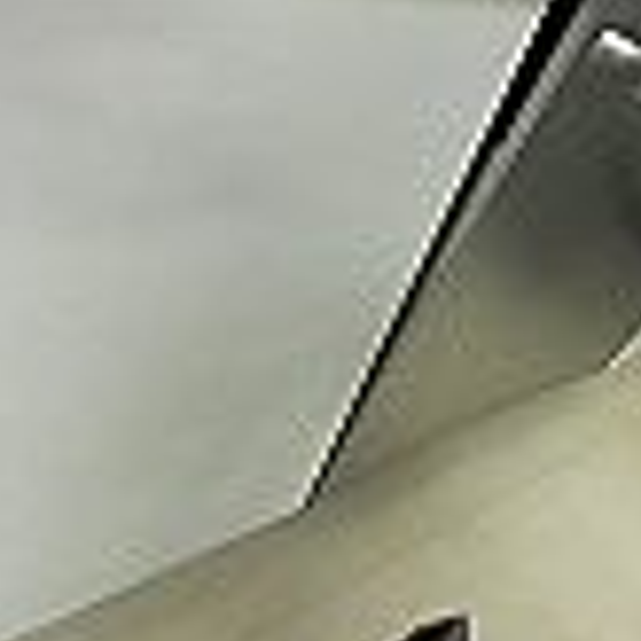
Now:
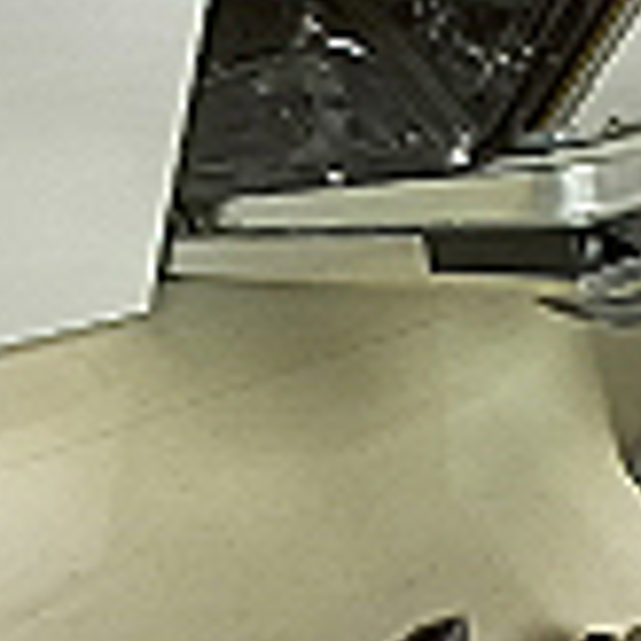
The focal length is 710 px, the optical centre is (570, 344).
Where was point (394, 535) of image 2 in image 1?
[460, 601]
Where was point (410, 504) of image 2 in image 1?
[474, 569]
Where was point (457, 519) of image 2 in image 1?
[520, 585]
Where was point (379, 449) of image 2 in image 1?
[443, 514]
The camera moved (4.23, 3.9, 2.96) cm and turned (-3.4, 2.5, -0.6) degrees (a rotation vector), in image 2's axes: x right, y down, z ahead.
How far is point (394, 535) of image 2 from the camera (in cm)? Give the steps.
Match in image 1: (460, 601)
Lens distortion: small
Corrected for the turn = (460, 601) rotated by (3.4, -2.5, 0.6) degrees = (428, 555)
Parallax in x = 428 - 394 = 34 px
Pixels from centre = 428 - 570 = -142 px
Depth = (focal length * move right - pixels from centre * move ahead) / parallax = (710 * 4.23 - (-142) * 2.96) / 34 = (3003.3 - (-420.32)) / 34 = 3423.62 / 34 = 100.7 cm
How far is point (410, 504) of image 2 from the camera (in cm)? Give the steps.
Match in image 1: (474, 569)
Lens distortion: small
Corrected for the turn = (474, 569) rotated by (3.4, -2.5, 0.6) degrees = (442, 524)
Parallax in x = 442 - 410 = 32 px
Pixels from centre = 442 - 570 = -128 px
Depth = (focal length * move right - pixels from centre * move ahead) / parallax = (710 * 4.23 - (-128) * 2.96) / 32 = (3003.3 - (-378.88)) / 32 = 3382.18 / 32 = 105.7 cm
